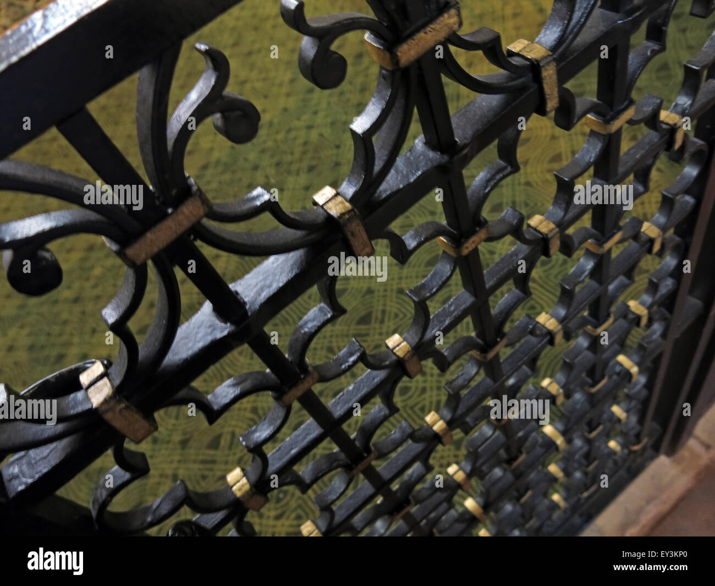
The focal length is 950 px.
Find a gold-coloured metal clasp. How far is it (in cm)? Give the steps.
Position in the image: (166, 230)
Endpoints: (124, 262), (208, 198)
Span in the image = sqrt((208 - 124)^2 + (262 - 198)^2) = 106 px
Actual span ≈ 5.2 cm
Depth = focal length * actual span / span in the image = 950 * 5.2 / 106 = 46.6 cm
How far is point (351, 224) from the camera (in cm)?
53.9
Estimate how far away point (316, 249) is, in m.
0.55
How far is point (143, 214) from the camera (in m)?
0.46
